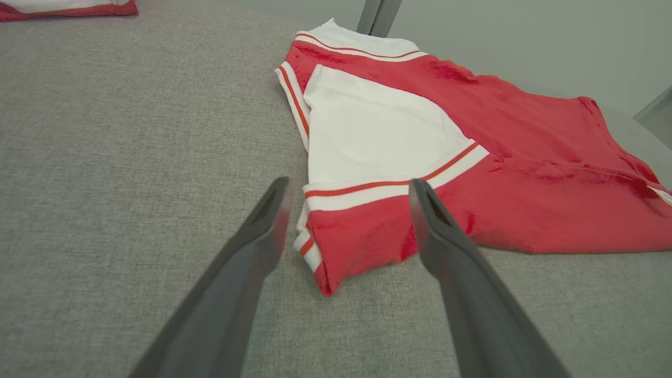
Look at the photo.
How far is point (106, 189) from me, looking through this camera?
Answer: 145 mm.
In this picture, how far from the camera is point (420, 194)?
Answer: 96 mm.
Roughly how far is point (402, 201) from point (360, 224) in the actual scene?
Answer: 37 mm.
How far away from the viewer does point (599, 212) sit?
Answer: 239 mm.
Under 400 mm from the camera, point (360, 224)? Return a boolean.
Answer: True
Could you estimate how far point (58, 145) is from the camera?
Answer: 151 mm.
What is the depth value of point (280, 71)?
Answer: 217 mm.
